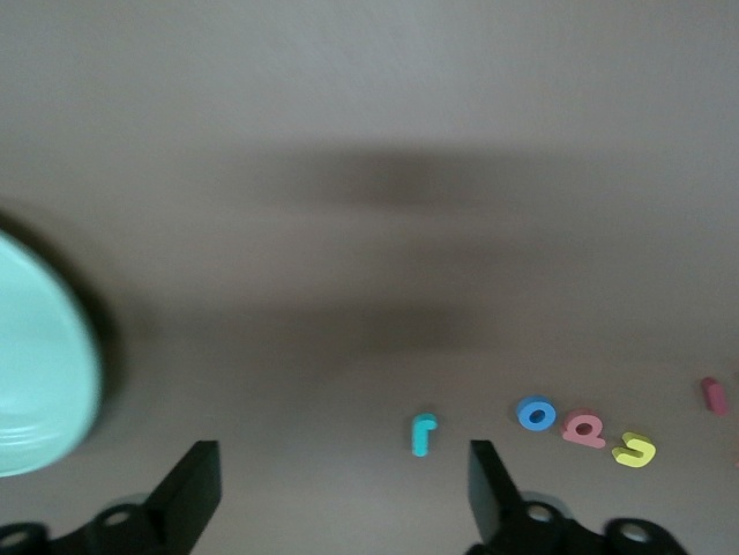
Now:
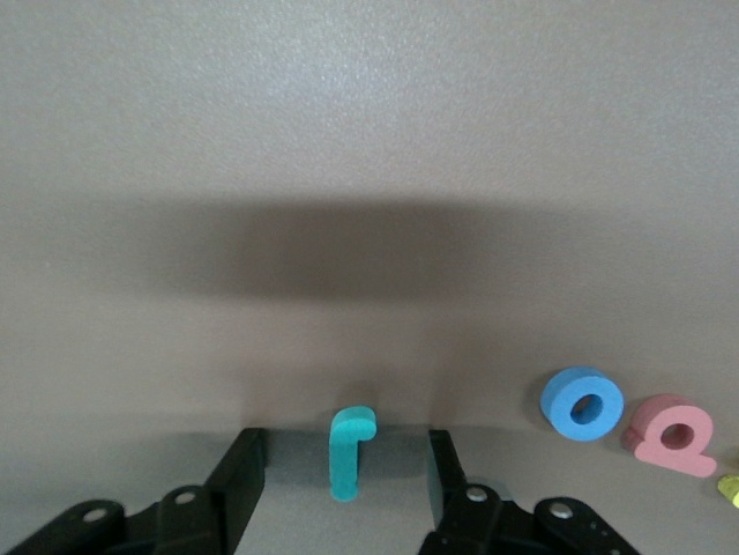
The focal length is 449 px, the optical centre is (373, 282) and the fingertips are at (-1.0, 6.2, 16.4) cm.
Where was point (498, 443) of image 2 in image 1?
[494, 433]
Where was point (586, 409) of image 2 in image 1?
[537, 416]
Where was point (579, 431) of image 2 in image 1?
[533, 426]
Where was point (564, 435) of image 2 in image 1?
[526, 428]
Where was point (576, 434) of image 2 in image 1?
[532, 427]
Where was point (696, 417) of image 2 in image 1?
[593, 420]
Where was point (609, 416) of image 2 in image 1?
[548, 420]
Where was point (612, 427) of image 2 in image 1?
[550, 424]
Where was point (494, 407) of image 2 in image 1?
[493, 414]
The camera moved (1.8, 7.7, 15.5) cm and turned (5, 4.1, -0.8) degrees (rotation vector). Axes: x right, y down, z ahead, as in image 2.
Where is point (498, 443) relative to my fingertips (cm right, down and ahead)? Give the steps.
In image 1: (494, 433)
Lens distortion: small
Corrected for the turn = (494, 433) rotated by (-5, -4.1, 0.8) degrees = (461, 477)
Disparity in x = 461 - 498 = -37 px
Pixels from centre = 461 - 373 = 88 px
Depth = (focal length * move right - pixels from centre * move ahead) / disparity = (449 * 1.8 - 88 * 15.5) / (-37) = (808.2 - 1364) / (-37) = -555.8 / (-37) = 15.0 cm
Right of the camera = (x - centre x) * depth / focal length = (498 - 373) * 15.0 / 449 = 4.2 cm
Down from the camera = (y - centre y) * depth / focal length = (443 - 282) * 15.0 / 449 = 5.4 cm
Offset = (right, down, depth) - fingertips = (4.2, 5.4, 15.0) - (-1.0, 6.2, 16.4) = (5.2, -0.8, -1.4) cm
Is that point where the fingertips would close? no
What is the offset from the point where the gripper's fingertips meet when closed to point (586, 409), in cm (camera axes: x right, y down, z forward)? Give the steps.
In image 1: (537, 416)
Lens distortion: small
Corrected for the turn = (537, 416) rotated by (-5, -4.1, 0.8) degrees = (504, 458)
Disparity in x = 504 - 586 = -82 px
Pixels from centre = 504 - 373 = 131 px
Depth = (focal length * move right - pixels from centre * move ahead) / disparity = (449 * 1.8 - 131 * 15.5) / (-82) = (808.2 - 2030.5) / (-82) = -1222.3 / (-82) = 14.9 cm
Right of the camera = (x - centre x) * depth / focal length = (586 - 373) * 14.9 / 449 = 7.1 cm
Down from the camera = (y - centre y) * depth / focal length = (409 - 282) * 14.9 / 449 = 4.2 cm
Offset = (right, down, depth) - fingertips = (7.1, 4.2, 14.9) - (-1.0, 6.2, 16.4) = (8.1, -2.0, -1.5) cm
Is that point where the fingertips would close? no
